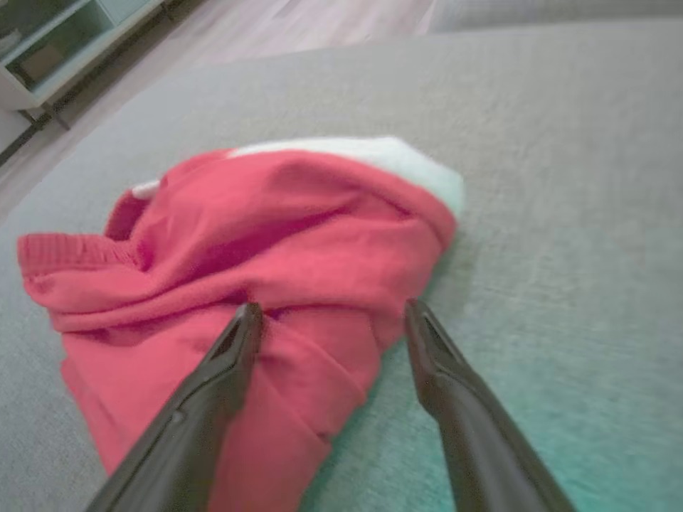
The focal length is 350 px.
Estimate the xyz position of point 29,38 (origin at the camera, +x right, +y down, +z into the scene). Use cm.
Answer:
(-135.0, -94.7, 147.6)

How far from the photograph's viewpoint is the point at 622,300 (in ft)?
0.354

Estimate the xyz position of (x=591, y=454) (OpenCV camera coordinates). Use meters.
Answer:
(0.066, 0.053, 0.089)

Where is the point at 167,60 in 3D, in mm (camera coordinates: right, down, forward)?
(-832, -934, 1702)

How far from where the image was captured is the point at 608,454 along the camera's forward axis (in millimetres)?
88

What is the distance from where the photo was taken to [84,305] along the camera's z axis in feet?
0.380

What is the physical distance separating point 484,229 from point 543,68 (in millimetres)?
110

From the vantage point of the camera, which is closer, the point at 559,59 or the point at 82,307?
the point at 82,307

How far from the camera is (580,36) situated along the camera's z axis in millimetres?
199

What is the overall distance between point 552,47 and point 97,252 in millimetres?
247

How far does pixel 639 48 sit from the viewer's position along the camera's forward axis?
0.581 feet

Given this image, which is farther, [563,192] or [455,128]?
[455,128]

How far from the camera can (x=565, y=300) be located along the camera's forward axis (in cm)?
11.4

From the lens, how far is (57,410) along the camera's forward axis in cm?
17.0

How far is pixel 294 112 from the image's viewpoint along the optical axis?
0.811 feet

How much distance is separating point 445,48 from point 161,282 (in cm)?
22.5

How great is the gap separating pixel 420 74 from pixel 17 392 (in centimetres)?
31.0

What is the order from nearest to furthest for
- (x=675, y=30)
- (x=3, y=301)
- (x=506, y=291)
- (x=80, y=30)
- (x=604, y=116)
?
(x=506, y=291), (x=604, y=116), (x=675, y=30), (x=3, y=301), (x=80, y=30)

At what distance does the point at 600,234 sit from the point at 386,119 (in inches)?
4.86

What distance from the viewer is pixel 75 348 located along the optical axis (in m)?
0.116

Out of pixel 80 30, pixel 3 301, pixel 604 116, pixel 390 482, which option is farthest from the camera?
pixel 80 30

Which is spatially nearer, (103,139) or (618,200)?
(618,200)

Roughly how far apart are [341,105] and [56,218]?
0.864 ft
